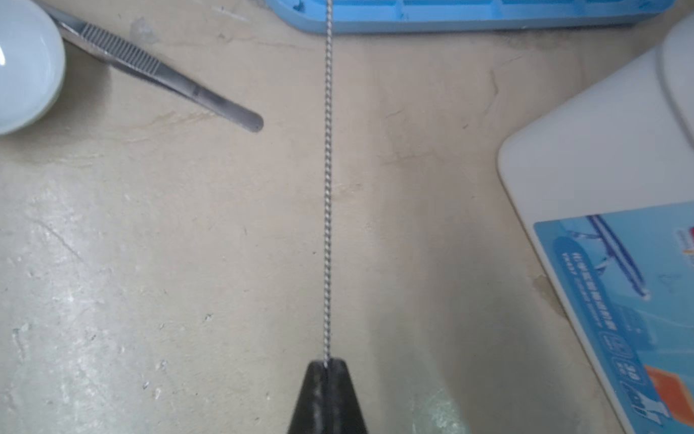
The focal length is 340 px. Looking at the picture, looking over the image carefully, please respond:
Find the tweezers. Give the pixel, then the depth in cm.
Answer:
(161, 70), 17.2 cm

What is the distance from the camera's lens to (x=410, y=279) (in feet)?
0.653

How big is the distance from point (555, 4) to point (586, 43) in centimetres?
3.7

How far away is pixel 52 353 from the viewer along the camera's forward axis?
14.7cm

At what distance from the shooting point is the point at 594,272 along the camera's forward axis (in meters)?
0.184

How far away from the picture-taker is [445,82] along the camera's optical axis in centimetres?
22.4

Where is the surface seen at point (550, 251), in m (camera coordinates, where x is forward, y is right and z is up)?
(0.207, 0.116, -0.018)

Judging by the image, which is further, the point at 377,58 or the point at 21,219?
the point at 377,58

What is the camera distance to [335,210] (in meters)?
0.192

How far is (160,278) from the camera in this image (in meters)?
0.162

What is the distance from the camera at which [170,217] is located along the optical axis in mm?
167

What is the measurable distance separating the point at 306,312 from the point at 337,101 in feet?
0.373

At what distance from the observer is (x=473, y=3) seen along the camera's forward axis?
0.234 metres

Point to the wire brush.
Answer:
(327, 165)

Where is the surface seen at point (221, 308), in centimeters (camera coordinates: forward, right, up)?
(16.9, -6.3, -4.2)

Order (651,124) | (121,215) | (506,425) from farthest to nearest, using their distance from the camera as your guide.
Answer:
(506,425)
(121,215)
(651,124)

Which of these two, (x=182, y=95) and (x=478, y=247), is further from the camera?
(x=478, y=247)

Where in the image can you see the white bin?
[607,138]

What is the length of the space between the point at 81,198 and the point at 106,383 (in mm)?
81

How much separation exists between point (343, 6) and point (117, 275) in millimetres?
191
